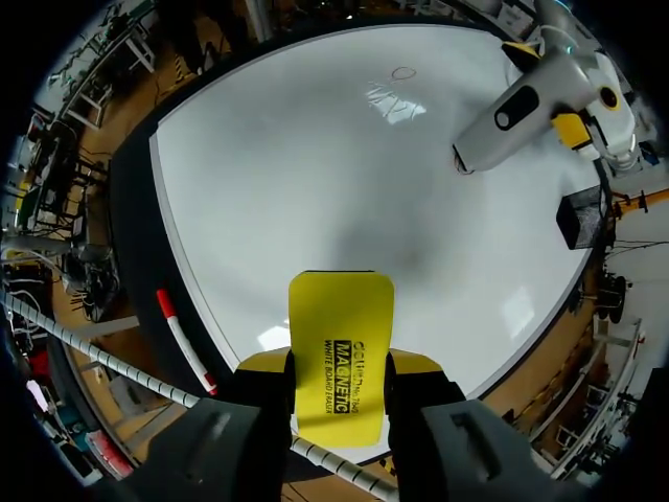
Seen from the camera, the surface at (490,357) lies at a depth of 21 centimetres.
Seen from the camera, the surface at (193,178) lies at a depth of 21 centimetres.
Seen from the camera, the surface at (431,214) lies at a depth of 21 centimetres.
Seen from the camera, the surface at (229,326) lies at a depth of 20 centimetres.
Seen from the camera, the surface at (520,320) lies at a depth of 21 centimetres.
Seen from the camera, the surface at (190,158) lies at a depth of 21 centimetres.
